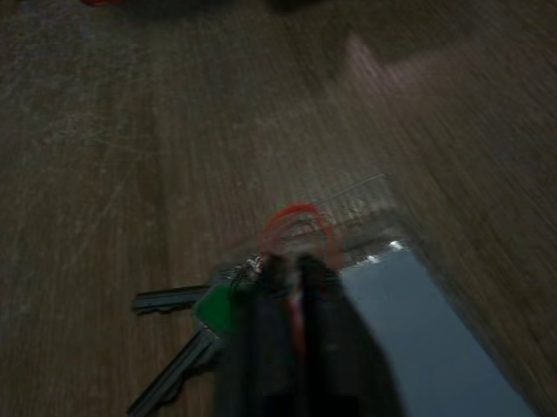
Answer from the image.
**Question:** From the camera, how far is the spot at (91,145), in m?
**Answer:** 0.196

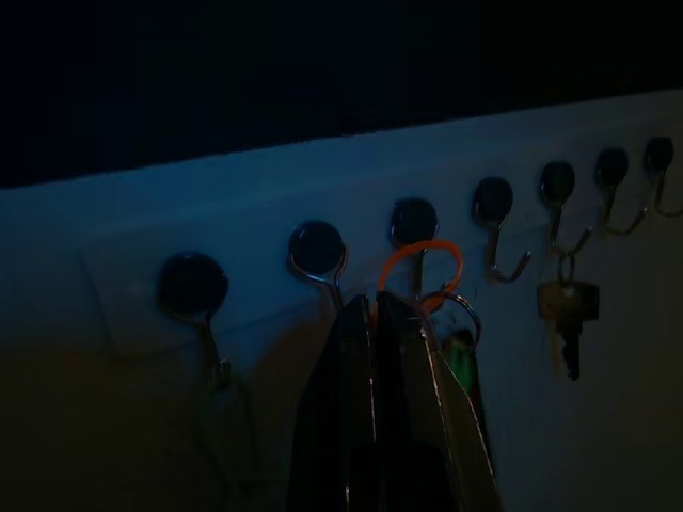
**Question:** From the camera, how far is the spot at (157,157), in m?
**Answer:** 0.110

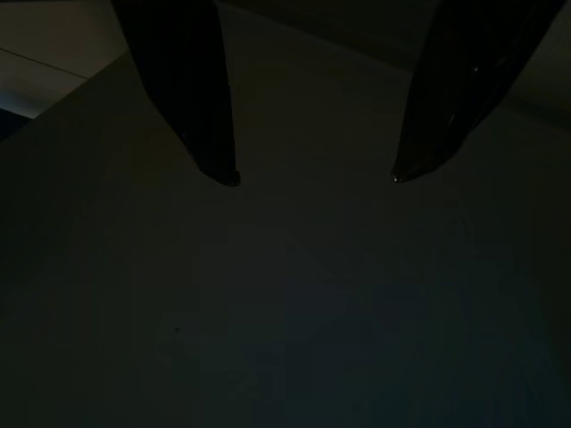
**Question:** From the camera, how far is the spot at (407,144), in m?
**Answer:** 0.102

